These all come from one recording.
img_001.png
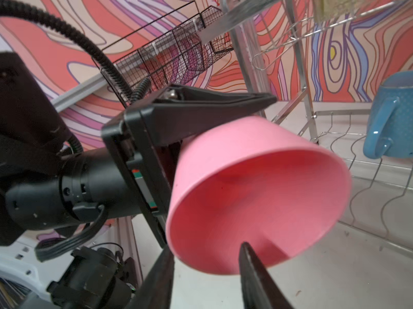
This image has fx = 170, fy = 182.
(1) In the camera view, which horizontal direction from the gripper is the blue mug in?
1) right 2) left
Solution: 1)
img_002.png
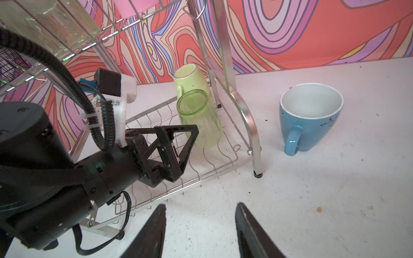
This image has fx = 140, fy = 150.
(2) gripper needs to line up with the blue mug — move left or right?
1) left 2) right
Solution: 2)
